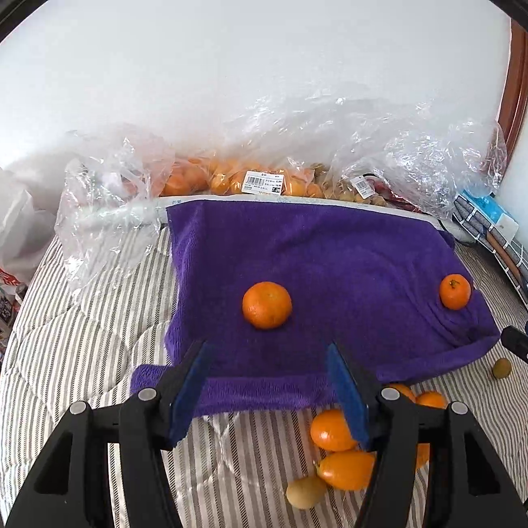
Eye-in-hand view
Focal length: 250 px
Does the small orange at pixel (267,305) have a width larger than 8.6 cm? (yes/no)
no
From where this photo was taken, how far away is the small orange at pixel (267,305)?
19.5 cm from the camera.
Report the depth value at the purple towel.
Close to 26.3 cm.
